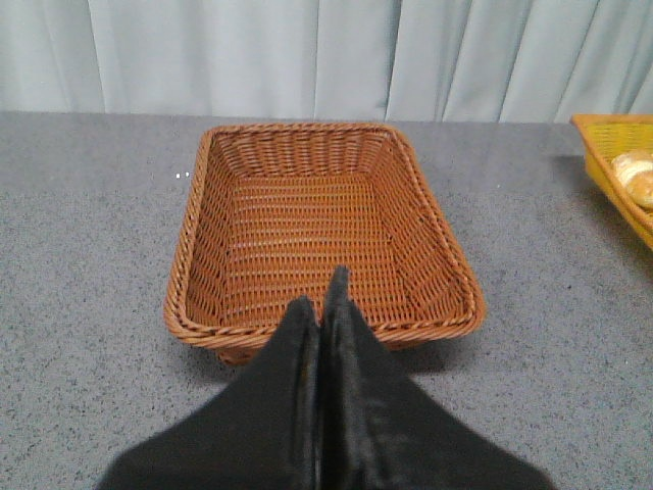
farther of the spot at pixel x=445, y=196 and the spot at pixel x=596, y=19: The spot at pixel x=596, y=19.
the spot at pixel x=309, y=209 depth estimate: 0.571 m.
lens-to-spot at pixel x=42, y=215 distance: 0.557 m.
nearest to cam (the spot at pixel x=145, y=141|the spot at pixel x=74, y=449): The spot at pixel x=74, y=449.
